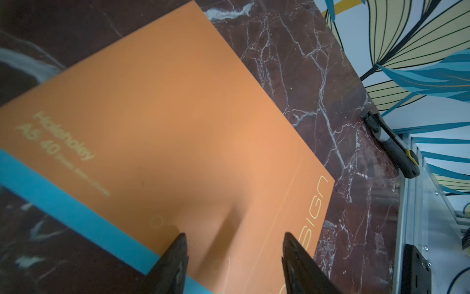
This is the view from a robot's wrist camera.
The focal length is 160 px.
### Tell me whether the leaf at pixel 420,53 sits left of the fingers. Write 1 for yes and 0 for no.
0

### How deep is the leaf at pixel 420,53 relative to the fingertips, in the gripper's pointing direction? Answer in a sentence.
Along where the gripper points, the separation between its tips and the leaf at pixel 420,53 is 0.24 meters.

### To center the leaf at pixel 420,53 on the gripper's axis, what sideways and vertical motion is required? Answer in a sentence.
Aligning the claw with the leaf at pixel 420,53 in the gripper's own frame takes 0.30 meters to the right and 0.09 meters up.

